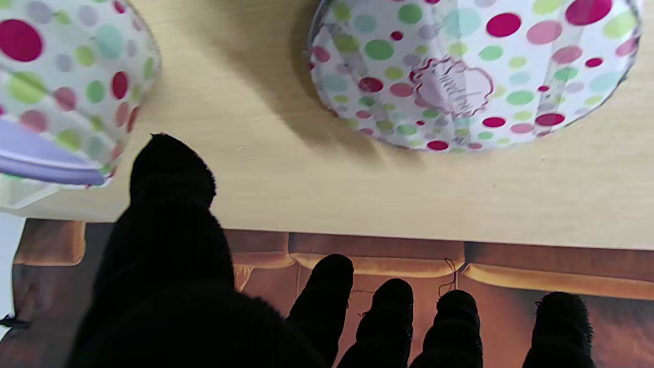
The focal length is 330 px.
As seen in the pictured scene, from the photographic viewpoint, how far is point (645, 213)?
286 mm

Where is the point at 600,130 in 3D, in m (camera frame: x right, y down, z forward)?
(0.158, -0.031, 0.184)

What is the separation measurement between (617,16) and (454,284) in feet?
1.794

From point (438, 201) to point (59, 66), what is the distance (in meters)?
0.312

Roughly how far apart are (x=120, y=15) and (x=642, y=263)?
0.692 m

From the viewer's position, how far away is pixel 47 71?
119 mm

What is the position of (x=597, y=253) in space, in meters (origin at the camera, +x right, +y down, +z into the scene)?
(0.433, 0.112, 0.507)

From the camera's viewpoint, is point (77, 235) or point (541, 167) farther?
point (77, 235)

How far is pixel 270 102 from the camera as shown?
207 millimetres

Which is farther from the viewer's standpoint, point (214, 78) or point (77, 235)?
point (77, 235)

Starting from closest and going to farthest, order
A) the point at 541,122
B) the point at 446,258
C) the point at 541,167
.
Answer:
the point at 541,122, the point at 541,167, the point at 446,258

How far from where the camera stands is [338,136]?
23.4 cm

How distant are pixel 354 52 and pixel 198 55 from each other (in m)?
0.089

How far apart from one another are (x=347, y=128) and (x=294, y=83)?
0.054 metres

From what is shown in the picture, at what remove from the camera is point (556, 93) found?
14.2cm

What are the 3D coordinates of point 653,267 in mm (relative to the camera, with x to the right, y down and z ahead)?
(495, 127, 473)

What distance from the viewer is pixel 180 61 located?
180 mm

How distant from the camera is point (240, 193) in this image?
0.417m

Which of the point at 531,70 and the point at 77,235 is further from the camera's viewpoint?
the point at 77,235

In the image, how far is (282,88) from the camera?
189mm

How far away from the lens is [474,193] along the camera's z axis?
11.78 inches

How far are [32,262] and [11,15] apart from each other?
1038 mm

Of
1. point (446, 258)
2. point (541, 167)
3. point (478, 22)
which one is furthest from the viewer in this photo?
point (446, 258)
